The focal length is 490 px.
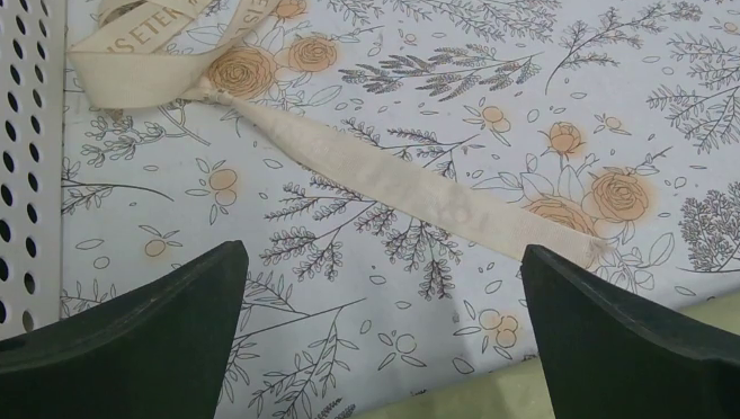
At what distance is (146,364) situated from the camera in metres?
0.093

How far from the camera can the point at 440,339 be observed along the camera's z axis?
196mm

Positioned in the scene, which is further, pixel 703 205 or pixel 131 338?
pixel 703 205

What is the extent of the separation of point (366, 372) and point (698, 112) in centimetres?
21.9

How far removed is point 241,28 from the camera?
27.4cm

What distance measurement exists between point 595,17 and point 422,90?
122 millimetres

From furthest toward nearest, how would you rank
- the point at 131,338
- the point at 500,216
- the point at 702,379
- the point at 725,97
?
the point at 725,97 → the point at 500,216 → the point at 131,338 → the point at 702,379

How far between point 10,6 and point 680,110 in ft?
1.069

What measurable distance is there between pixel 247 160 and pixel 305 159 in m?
0.028

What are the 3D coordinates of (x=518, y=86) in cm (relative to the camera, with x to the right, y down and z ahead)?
(8.0, -6.6, 25.5)

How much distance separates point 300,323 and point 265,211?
55mm

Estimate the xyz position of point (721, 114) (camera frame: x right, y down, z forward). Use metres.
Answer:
(0.189, -0.051, 0.247)

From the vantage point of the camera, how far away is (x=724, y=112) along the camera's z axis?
24.7 cm

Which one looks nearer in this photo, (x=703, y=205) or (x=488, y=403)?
(x=488, y=403)

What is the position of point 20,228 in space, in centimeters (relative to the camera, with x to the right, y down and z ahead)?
(-13.0, 0.7, 18.6)

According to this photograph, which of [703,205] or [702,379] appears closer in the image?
[702,379]

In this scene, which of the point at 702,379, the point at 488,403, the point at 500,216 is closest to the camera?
the point at 702,379

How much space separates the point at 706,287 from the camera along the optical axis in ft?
0.667

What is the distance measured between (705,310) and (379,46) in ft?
0.669

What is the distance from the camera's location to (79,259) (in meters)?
0.213

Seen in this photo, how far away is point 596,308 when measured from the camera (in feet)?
0.317

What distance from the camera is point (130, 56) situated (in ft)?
0.749

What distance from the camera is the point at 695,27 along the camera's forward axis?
27.6 centimetres
